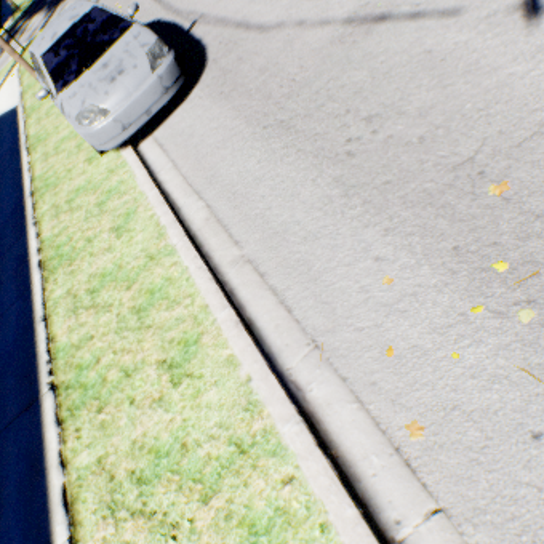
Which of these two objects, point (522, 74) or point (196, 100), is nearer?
point (522, 74)

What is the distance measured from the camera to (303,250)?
177 inches

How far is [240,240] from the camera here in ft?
16.6

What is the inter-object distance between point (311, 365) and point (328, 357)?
142 mm

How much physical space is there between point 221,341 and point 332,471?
147 centimetres

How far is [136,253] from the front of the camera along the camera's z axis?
5.77m

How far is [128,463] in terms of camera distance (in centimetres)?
399

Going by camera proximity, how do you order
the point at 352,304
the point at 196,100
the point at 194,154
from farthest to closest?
the point at 196,100 > the point at 194,154 > the point at 352,304

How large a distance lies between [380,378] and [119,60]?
20.4ft

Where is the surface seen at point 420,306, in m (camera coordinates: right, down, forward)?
(0.95, 0.23, 3.61)

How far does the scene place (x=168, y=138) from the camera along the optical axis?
7.34 m

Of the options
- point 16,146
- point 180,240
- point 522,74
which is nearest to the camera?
point 522,74

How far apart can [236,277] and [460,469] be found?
2498 millimetres

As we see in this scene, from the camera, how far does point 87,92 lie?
731cm

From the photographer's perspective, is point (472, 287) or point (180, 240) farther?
point (180, 240)

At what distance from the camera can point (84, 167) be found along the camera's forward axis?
328 inches

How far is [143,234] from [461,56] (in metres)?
3.64

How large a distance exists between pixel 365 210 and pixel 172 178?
3.11 metres

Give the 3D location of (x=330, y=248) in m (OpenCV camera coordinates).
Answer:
(0.44, -0.19, 4.34)

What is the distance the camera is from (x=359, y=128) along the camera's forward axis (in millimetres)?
5033

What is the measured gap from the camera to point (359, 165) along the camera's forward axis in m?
4.74

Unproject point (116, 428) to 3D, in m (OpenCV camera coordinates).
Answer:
(-1.38, 1.36, 4.29)
